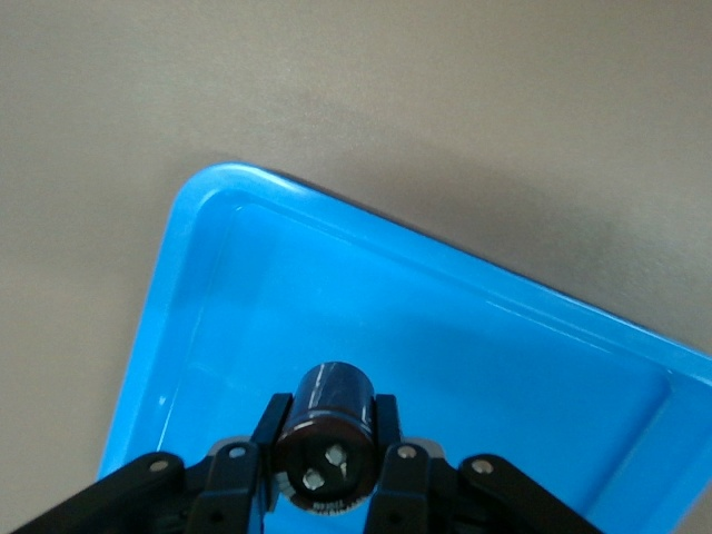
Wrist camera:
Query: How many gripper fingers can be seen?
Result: Two fingers
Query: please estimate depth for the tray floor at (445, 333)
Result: roughly 26.3 cm
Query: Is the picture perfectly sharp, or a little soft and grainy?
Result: A little soft and grainy
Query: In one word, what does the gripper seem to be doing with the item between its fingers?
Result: Holding
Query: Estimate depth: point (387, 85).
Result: roughly 23.1 cm
